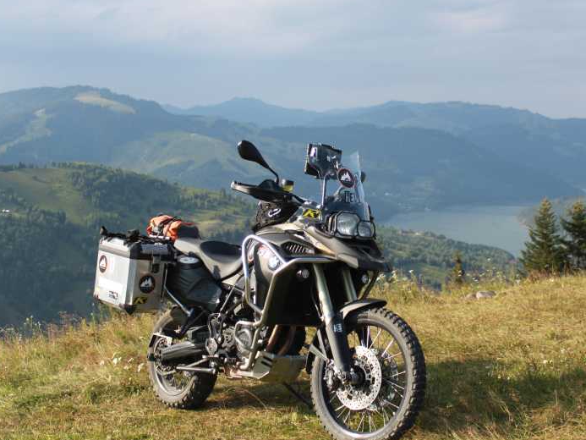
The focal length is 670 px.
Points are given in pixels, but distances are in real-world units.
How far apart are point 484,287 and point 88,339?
612 centimetres

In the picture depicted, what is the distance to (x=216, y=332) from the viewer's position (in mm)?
6024

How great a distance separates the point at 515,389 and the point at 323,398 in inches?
65.7

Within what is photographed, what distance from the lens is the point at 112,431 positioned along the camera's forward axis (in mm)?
5655

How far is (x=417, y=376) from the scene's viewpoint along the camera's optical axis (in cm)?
463

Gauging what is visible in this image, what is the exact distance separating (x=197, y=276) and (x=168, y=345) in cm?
76

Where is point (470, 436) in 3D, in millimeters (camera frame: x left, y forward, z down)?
(-1233, 4686, 1498)

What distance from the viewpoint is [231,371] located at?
5.81m

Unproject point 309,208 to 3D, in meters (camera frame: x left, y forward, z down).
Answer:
(-0.14, 5.46, -0.09)

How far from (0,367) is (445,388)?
514 centimetres

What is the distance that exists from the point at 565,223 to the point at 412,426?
168 feet

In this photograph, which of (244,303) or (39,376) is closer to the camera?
(244,303)

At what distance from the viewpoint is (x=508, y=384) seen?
5.73 meters

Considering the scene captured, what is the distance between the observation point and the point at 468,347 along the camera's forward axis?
23.2ft

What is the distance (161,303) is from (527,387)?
342cm

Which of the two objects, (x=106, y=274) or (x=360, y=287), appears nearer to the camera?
(x=360, y=287)

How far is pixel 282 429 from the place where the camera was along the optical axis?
5444 mm

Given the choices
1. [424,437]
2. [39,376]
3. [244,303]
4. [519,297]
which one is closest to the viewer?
[424,437]

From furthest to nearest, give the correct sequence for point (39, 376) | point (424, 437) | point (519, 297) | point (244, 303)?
point (519, 297) → point (39, 376) → point (244, 303) → point (424, 437)

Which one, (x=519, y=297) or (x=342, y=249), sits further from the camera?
(x=519, y=297)

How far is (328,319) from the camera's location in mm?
5045

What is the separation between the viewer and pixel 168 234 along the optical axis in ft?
22.5

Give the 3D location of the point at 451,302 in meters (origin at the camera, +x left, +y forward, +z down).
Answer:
(-2.32, 9.82, 1.21)
